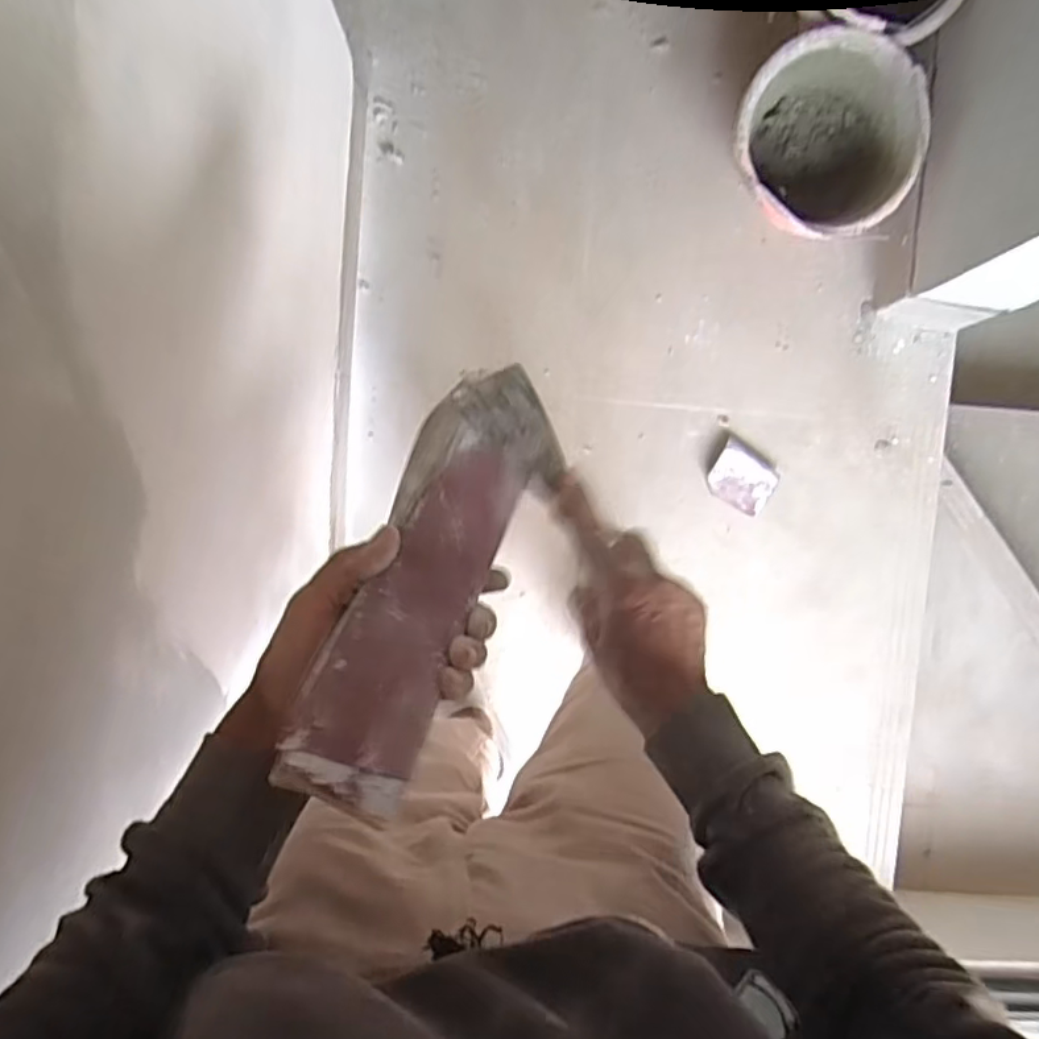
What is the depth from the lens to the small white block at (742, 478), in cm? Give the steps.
Opposite edges: (709, 450), (773, 493)
Physical size across the view: about 12.1 cm
Size in the image = sqrt((773 - 709)^2 + (493 - 450)^2) = 77 px
Focal length: about 750 px
Distance from the camera = focal length * physical size / size in the image = 750 * 12.1 / 77 = 117.9 cm
